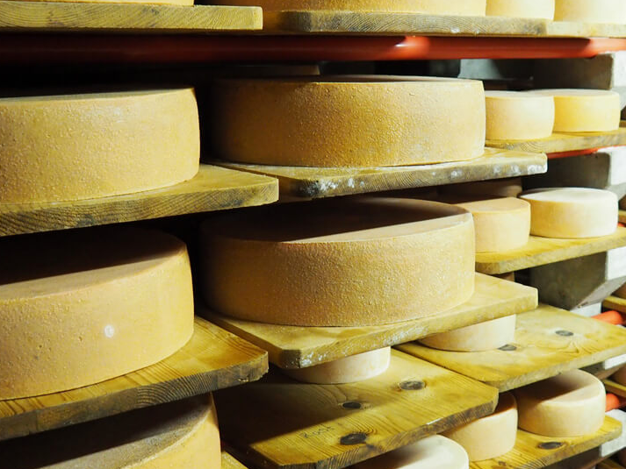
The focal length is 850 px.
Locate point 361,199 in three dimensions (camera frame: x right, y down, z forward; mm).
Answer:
(119, -87, 2077)

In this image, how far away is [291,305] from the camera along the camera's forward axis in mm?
1614

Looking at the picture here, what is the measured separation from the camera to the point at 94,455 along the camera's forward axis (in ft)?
4.81

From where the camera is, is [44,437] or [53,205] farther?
[44,437]

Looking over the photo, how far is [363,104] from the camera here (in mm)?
1561

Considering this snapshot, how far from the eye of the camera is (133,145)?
4.47 feet

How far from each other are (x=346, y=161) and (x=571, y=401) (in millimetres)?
1129

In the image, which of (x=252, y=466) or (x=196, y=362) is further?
(x=252, y=466)

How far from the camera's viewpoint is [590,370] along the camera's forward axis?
103 inches

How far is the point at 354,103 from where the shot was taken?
5.12 ft

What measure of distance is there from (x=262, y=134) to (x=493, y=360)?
36.6 inches

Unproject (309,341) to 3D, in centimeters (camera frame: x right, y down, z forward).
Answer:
(-1, 19, 153)

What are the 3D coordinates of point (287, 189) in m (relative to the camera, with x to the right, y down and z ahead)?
(-0.04, -0.08, 1.50)

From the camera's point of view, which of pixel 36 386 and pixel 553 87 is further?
pixel 553 87

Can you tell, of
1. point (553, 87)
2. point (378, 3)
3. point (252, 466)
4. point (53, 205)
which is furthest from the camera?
point (553, 87)

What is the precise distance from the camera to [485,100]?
2133mm

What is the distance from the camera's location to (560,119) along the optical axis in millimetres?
2283

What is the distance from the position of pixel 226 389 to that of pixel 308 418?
26cm

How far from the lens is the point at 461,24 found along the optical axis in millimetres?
1548

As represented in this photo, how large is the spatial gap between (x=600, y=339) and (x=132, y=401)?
1.43 m

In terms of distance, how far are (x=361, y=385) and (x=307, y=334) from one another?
1.61 ft

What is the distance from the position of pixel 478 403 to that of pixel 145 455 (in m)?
0.76

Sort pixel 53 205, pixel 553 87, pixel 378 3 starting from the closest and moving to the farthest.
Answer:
pixel 53 205 < pixel 378 3 < pixel 553 87
